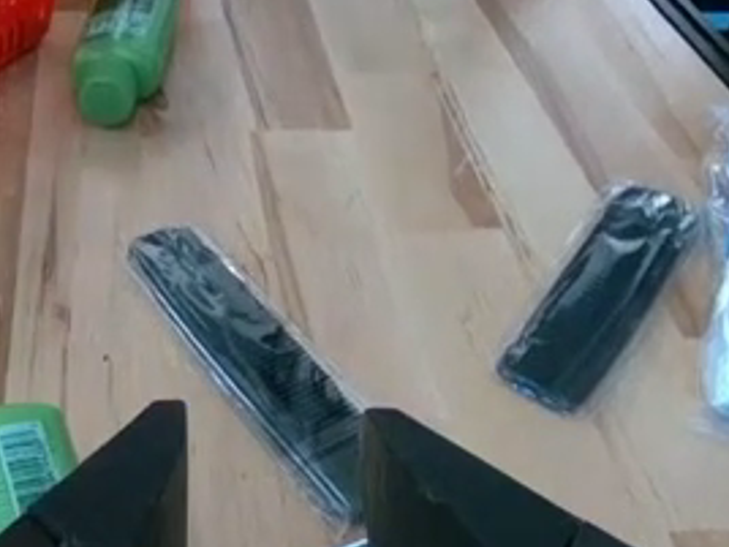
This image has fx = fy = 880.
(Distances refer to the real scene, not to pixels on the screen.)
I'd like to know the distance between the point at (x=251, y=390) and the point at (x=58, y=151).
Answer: As the crow flies, the point at (x=251, y=390) to the point at (x=58, y=151) is 5.6in.
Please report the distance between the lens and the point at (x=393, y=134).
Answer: The distance between the camera and the point at (x=393, y=134) comes out to 15.1in.
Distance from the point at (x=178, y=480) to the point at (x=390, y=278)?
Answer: The segment joining the point at (x=390, y=278) and the point at (x=178, y=480) has a length of 9.2in.
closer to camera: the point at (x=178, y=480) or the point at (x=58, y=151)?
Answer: Of the point at (x=178, y=480) and the point at (x=58, y=151), the shallower in depth is the point at (x=178, y=480).
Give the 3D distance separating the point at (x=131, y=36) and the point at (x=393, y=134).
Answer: The point at (x=393, y=134) lies at a distance from the point at (x=131, y=36) of about 4.6in.
